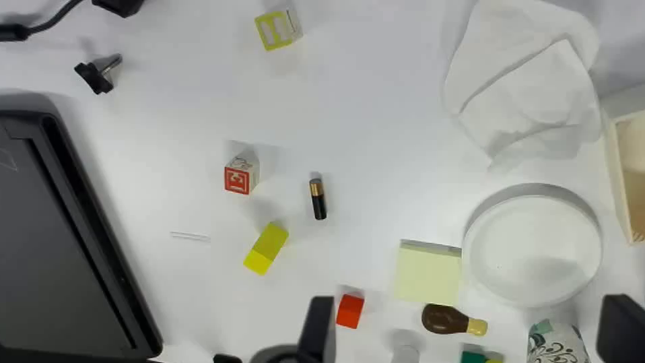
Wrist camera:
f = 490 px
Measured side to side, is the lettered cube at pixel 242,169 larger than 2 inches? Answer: no
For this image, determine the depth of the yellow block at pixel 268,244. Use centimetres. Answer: 58.2 centimetres
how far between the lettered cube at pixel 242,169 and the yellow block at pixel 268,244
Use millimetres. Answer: 95 millimetres
